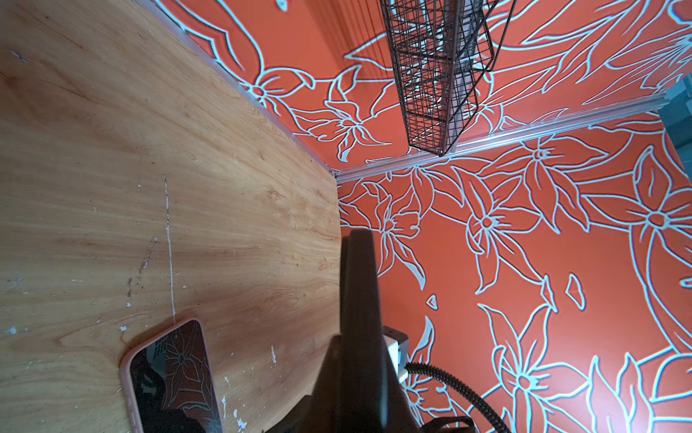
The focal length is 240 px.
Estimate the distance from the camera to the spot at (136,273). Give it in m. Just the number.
0.233
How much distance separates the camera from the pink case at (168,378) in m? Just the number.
0.235
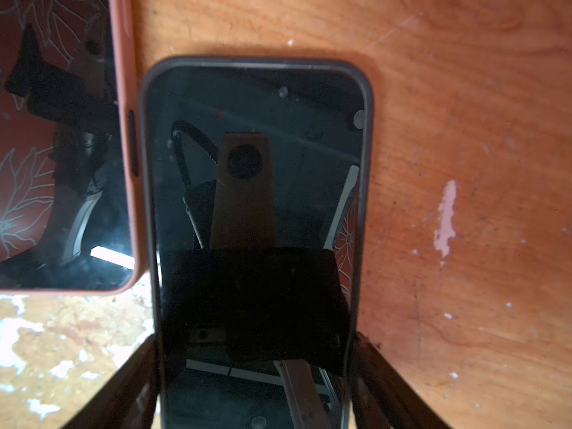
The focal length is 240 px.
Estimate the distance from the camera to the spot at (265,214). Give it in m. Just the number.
0.087
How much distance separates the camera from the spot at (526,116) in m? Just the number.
0.101
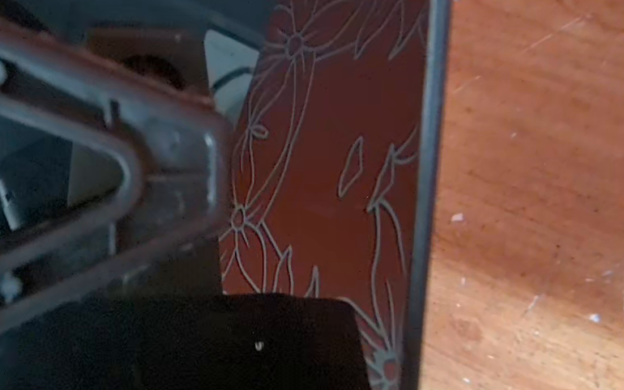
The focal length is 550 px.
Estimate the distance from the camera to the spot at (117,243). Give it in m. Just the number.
0.074
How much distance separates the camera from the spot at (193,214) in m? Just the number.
0.077
